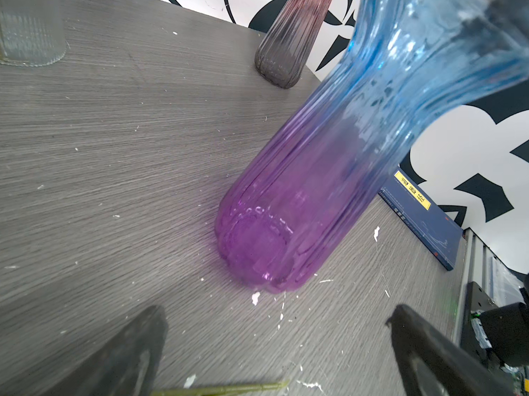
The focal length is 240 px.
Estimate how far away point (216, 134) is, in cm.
31.2
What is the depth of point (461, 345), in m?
0.31
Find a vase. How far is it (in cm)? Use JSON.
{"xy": [282, 54], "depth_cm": 46.0}
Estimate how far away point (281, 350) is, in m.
0.19
